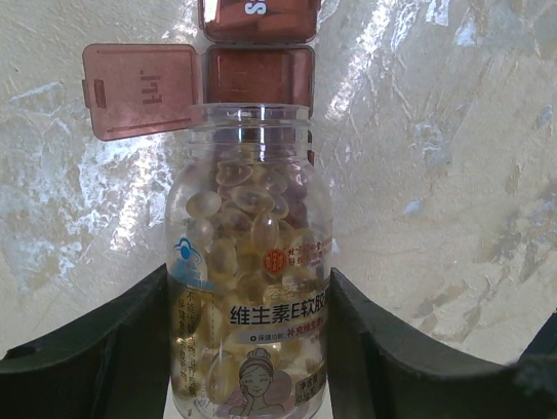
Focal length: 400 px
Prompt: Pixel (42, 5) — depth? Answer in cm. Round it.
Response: approx. 14cm

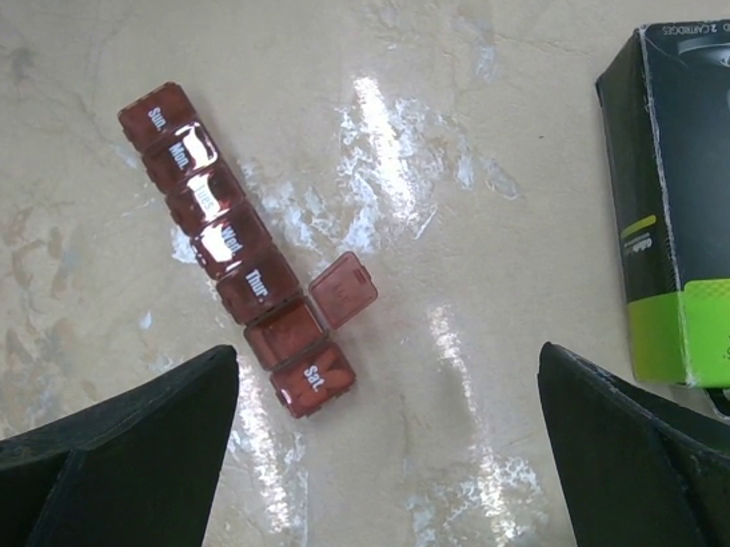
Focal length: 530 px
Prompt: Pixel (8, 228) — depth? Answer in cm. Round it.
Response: approx. 32cm

